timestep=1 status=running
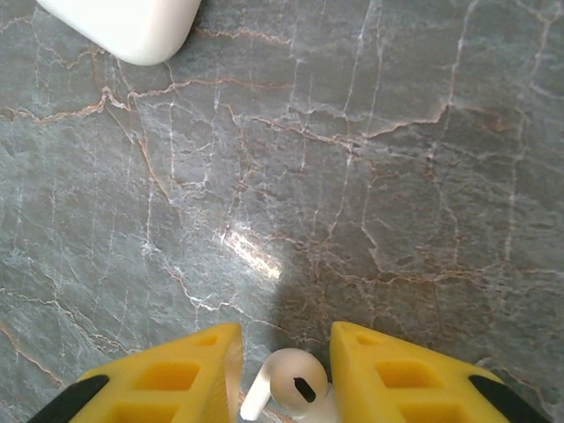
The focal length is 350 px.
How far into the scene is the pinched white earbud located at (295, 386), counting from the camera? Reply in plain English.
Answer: Its depth is about 86 millimeters.
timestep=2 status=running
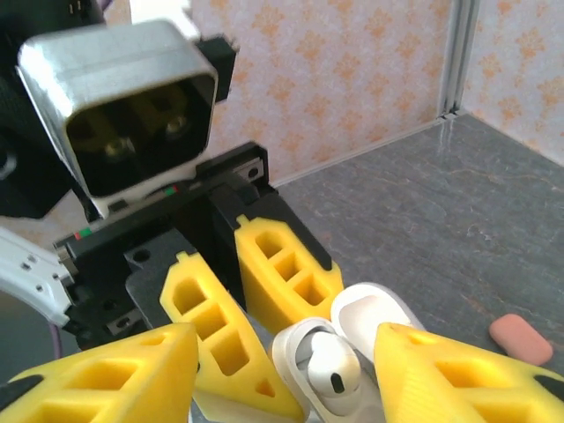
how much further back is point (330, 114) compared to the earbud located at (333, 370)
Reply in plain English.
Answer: I'd say 657 millimeters.
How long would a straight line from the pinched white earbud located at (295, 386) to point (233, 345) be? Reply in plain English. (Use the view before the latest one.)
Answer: About 20 millimeters, straight-line.
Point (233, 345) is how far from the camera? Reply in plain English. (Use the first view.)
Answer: The camera is 80 millimeters from point (233, 345).
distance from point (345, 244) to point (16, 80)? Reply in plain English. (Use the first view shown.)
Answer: Straight line: 144 millimeters.
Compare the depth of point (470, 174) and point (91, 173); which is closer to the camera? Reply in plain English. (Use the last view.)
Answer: Point (91, 173) is the nearer one.
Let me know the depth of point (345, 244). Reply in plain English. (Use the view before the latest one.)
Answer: It's about 89 millimeters away.
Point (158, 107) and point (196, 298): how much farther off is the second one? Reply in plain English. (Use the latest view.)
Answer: My estimate is 31 millimeters.
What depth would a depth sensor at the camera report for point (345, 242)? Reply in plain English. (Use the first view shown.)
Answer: The camera is 89 millimeters from point (345, 242).
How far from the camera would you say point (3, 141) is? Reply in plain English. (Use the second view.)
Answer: Around 181 millimeters.
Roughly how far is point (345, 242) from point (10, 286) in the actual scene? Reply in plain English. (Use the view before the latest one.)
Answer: Around 161 millimeters, point to point.
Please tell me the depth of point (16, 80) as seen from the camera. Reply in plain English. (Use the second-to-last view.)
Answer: Depth: 136 millimeters.
